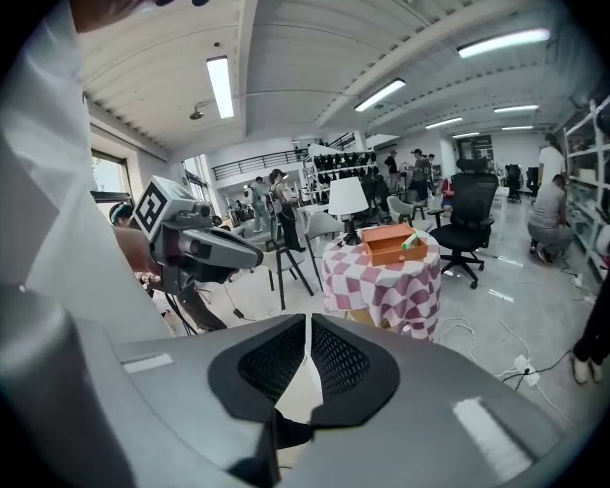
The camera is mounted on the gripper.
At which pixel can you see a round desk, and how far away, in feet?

x=383, y=285, 1.7 feet

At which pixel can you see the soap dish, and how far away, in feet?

I don't see the soap dish anywhere in the frame.

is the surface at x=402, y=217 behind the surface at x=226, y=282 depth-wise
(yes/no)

no

